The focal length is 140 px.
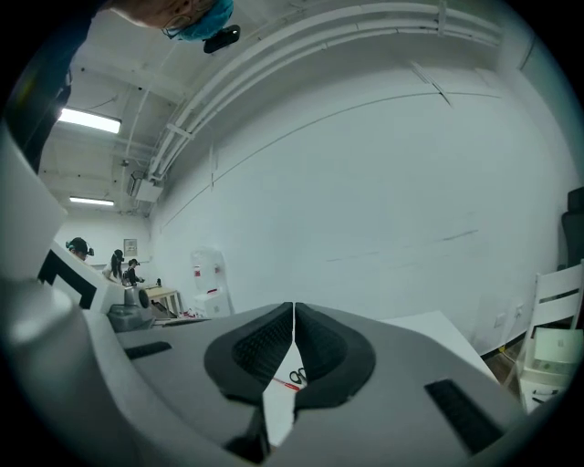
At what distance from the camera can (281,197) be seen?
106.1 cm

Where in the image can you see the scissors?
(297, 377)

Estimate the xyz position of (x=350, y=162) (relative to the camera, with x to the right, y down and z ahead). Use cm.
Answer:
(38.9, -47.9, 82.3)

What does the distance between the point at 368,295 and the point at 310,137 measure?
3.991 ft

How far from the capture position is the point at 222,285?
54.26 inches

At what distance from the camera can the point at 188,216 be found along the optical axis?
6.012 feet

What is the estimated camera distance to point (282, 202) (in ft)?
3.470

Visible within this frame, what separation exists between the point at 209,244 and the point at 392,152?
196.6 cm

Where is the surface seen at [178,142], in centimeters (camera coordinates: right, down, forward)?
(-155.9, -124.7, 134.3)

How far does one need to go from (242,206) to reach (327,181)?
0.816 m

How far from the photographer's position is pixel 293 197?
39.94 inches

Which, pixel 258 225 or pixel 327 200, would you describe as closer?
pixel 327 200

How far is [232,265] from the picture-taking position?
1.320 metres

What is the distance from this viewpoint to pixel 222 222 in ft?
4.612

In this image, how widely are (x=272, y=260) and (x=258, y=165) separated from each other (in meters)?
0.872

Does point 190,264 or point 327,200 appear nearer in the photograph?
point 327,200

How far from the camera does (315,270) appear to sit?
0.922m

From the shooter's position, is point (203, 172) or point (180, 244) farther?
point (180, 244)
